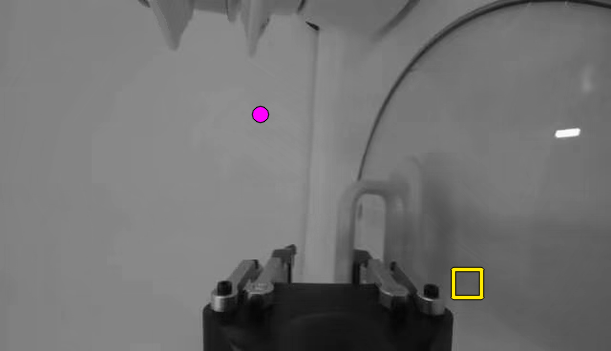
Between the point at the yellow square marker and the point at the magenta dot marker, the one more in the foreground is the point at the yellow square marker.
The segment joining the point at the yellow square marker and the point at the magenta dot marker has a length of 0.45 metres.
